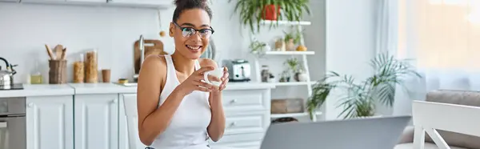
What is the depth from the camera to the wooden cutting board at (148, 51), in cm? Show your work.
Opposite edges: (137, 40), (137, 74)
Actual size parallel to the image plane ≈ 27.0 cm
Size in pixels = 74 − 40 = 34 px
Focal length ≈ 520 px
Distance from the camera = focal length × actual size / size in pixels = 520 × 27.0 / 34 = 412.9 cm
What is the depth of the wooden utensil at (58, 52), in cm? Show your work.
Opposite edges: (59, 44), (59, 59)
Actual size parallel to the image plane ≈ 11.5 cm
Size in pixels = 59 − 44 = 15 px
Distance from the camera = focal length × actual size / size in pixels = 520 × 11.5 / 15 = 398.7 cm
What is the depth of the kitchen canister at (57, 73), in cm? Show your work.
Opposite edges: (57, 59), (57, 83)
Actual size parallel to the image plane ≈ 17.4 cm
Size in pixels = 83 − 59 = 24 px
Distance from the camera = focal length × actual size / size in pixels = 520 × 17.4 / 24 = 377.0 cm
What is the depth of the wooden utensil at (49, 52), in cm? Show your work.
Opposite edges: (47, 44), (52, 59)
Actual size parallel to the image plane ≈ 11.7 cm
Size in pixels = √((52 − 47)² + (59 − 44)²) = 16 px
Distance from the camera = focal length × actual size / size in pixels = 520 × 11.7 / 16 = 380.2 cm
